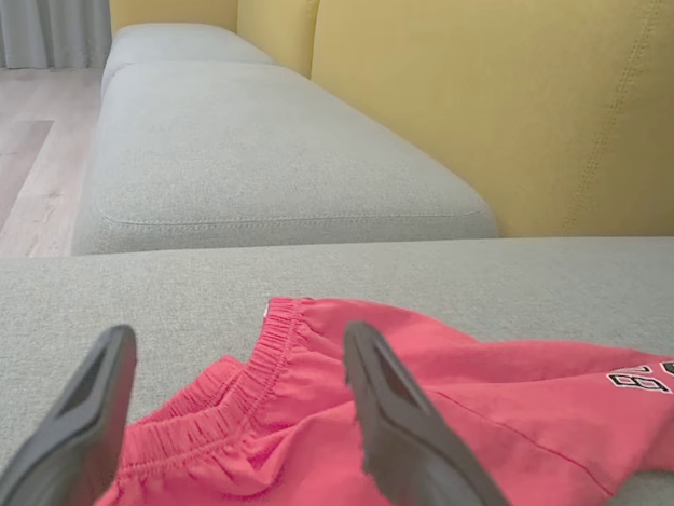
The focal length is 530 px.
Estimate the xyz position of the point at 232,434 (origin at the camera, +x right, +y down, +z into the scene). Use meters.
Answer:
(-0.044, 0.078, 0.217)

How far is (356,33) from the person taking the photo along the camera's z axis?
1336 mm

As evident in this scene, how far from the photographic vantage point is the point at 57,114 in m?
2.264

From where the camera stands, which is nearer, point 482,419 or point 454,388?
point 482,419

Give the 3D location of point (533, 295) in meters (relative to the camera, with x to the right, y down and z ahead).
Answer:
(0.150, 0.034, 0.441)

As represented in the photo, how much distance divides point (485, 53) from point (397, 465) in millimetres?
888

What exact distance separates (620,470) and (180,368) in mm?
228

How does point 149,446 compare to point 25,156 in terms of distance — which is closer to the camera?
point 149,446

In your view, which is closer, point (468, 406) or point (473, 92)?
point (468, 406)

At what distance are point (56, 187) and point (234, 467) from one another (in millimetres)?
1574

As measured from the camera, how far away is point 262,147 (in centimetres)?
77.4

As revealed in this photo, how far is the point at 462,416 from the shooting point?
24.5 cm

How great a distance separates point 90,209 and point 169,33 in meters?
1.727

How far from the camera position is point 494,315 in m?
0.403

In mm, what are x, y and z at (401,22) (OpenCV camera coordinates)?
(123, -459, 1124)

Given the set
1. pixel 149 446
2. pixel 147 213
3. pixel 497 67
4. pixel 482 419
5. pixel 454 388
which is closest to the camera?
pixel 149 446

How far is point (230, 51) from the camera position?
6.018 ft

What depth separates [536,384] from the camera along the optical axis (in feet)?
0.981

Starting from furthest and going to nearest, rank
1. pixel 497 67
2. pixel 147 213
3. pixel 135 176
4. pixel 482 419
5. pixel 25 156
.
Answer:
pixel 25 156
pixel 497 67
pixel 135 176
pixel 147 213
pixel 482 419

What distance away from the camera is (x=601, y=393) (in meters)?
0.293

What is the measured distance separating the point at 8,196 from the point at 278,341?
1.476m

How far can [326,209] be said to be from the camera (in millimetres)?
673
